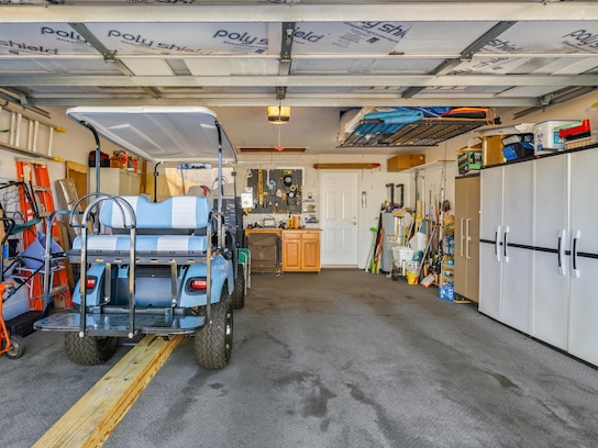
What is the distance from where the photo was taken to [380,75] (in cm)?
326

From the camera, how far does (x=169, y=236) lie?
2.42m

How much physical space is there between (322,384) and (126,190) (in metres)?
4.57

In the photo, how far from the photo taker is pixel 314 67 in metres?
3.11

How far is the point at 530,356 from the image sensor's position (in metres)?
3.21

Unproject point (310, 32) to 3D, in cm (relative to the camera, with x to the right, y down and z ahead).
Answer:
(8, -138, 246)

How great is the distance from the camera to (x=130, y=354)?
9.20 feet

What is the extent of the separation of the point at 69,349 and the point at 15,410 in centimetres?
56

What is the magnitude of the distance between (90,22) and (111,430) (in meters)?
2.50

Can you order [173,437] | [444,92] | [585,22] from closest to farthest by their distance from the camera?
[173,437]
[585,22]
[444,92]

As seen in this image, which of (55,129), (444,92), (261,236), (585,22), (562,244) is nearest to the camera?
(585,22)

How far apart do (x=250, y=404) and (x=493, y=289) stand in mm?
3419

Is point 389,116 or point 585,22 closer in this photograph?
point 585,22

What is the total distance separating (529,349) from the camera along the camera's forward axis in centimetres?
337

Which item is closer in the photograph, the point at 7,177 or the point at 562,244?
the point at 562,244

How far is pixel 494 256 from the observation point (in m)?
4.28

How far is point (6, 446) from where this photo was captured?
5.91 ft

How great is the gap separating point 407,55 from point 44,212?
4.50 m

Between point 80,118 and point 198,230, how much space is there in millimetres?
1237

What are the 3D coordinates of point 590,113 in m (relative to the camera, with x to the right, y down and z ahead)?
(2.64, -1.00, 3.15)

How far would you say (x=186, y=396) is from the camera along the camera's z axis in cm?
235

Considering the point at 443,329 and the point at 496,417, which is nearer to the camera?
the point at 496,417

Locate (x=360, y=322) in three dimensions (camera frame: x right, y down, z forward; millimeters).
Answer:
(727, 1176, 4122)
